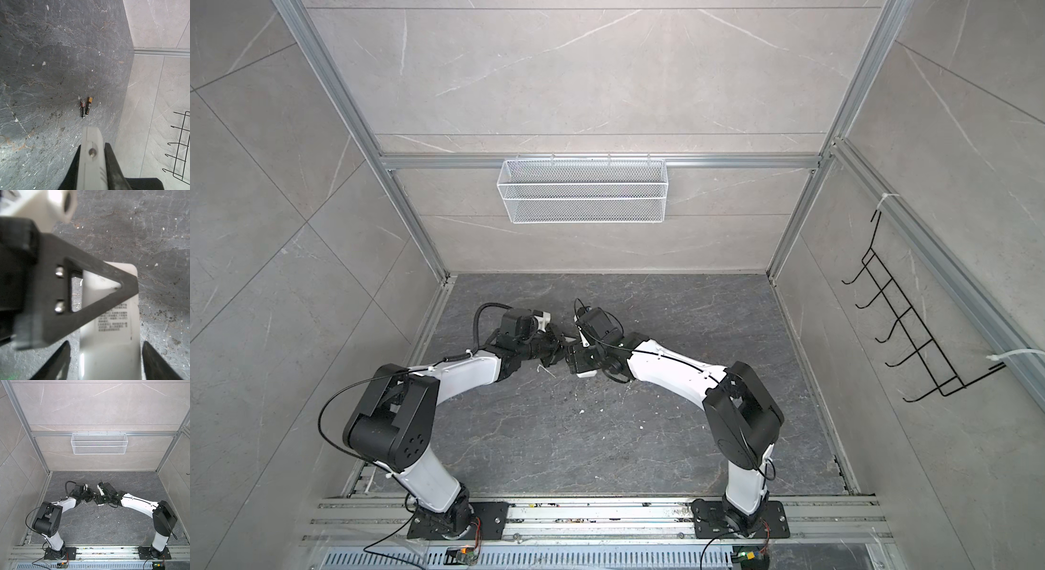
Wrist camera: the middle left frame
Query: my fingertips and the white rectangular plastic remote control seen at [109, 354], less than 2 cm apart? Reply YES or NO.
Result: YES
